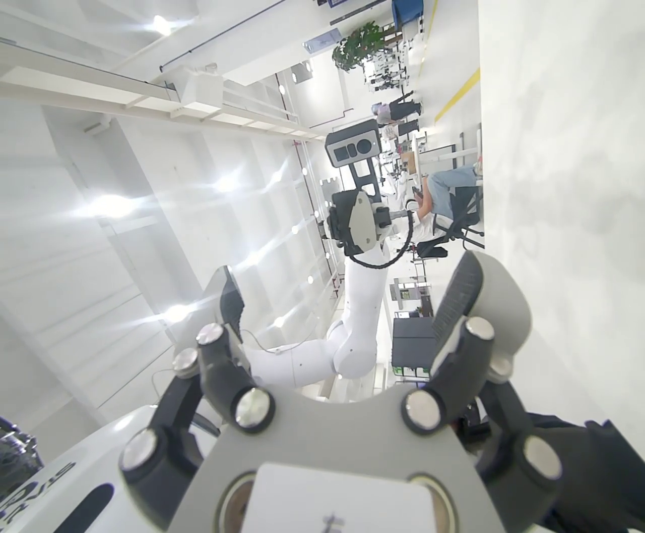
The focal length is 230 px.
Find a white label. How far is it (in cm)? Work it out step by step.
Pixel: (289, 498)
Endpoints: (250, 498), (431, 498)
Span in pixels = 431 - 250 = 181 px
Actual span: about 3.7 cm
Distance from the camera = focal length * actual span / span in pixels = 230 * 3.7 / 181 = 4.7 cm
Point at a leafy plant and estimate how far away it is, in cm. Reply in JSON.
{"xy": [366, 41], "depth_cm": 454.9}
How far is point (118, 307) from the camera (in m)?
3.658
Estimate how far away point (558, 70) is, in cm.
19.1
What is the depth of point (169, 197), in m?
4.253
